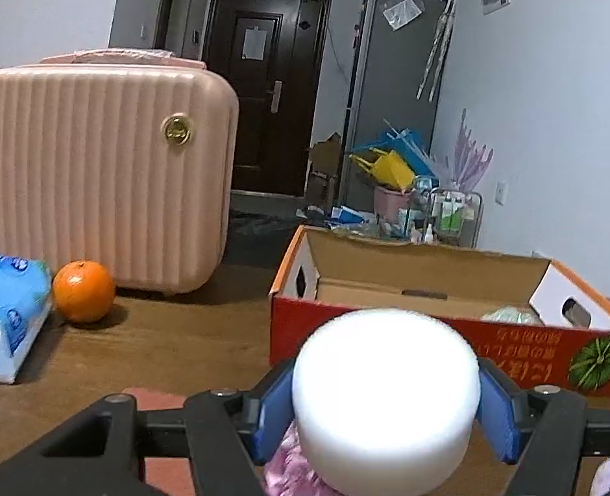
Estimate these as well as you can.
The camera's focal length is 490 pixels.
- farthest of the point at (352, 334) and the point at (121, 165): the point at (121, 165)
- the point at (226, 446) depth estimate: 8.3cm
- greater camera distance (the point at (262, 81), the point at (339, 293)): the point at (262, 81)
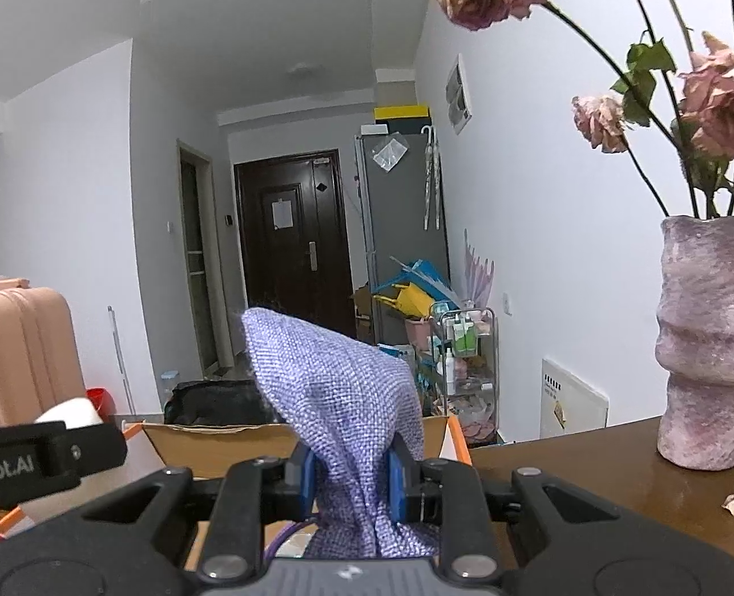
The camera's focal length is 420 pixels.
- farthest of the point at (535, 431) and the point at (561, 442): the point at (535, 431)
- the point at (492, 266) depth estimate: 186.8cm
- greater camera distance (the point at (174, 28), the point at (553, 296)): the point at (174, 28)
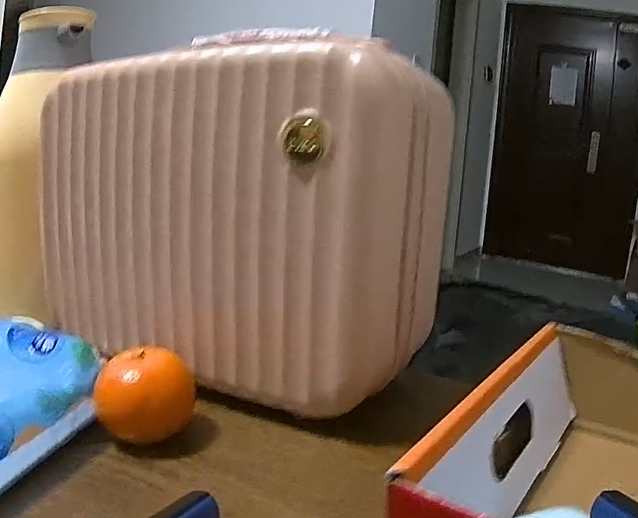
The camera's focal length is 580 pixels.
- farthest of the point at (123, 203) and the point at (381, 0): the point at (381, 0)
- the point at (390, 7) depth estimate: 263.4cm
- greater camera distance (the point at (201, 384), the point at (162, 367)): the point at (201, 384)
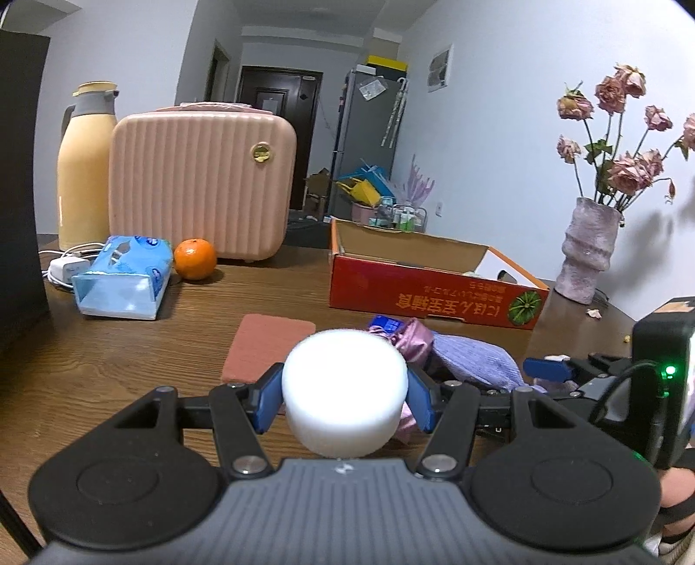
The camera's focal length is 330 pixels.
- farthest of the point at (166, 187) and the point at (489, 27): the point at (489, 27)
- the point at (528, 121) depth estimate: 108.7cm
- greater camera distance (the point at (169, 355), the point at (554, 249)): the point at (554, 249)
